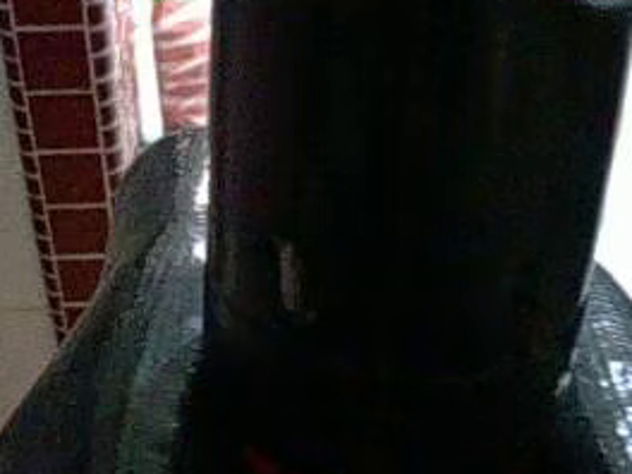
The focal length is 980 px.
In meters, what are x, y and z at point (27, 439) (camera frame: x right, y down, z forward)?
(-0.018, 0.012, 0.060)

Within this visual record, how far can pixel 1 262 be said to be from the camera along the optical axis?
781mm

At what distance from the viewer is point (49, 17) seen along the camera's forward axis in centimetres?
63.7

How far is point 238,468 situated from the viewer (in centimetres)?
6.4

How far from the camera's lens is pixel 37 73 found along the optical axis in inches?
26.11

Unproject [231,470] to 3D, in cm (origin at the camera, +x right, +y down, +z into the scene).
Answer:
(-0.5, 1.5, 6.3)

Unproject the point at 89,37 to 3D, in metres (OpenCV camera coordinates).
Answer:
(-0.153, -0.135, 0.648)

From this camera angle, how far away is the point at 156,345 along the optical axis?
0.06m

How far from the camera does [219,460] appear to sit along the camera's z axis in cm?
6.1

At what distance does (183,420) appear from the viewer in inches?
2.37

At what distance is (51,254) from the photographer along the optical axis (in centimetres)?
76.8

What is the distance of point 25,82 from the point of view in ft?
2.19

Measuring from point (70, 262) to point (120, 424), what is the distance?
738 mm
